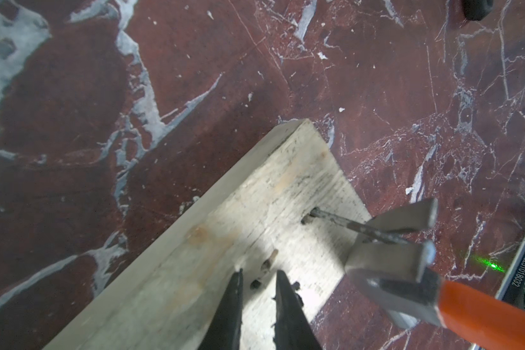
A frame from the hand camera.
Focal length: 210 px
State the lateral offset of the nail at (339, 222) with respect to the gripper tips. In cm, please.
Right by 4 centimeters

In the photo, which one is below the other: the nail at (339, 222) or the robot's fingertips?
The robot's fingertips

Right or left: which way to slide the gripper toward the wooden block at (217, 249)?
Left

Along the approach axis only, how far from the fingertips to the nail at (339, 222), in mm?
19 millimeters

